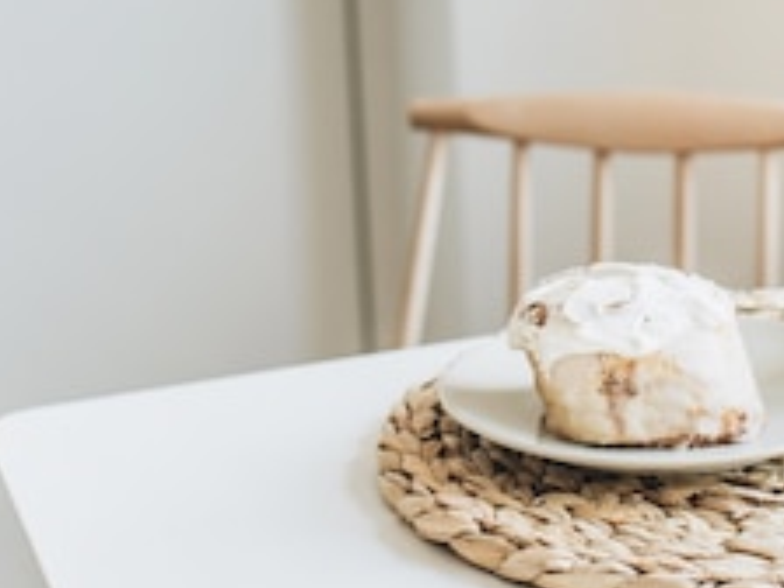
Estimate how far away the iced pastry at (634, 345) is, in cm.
96.3
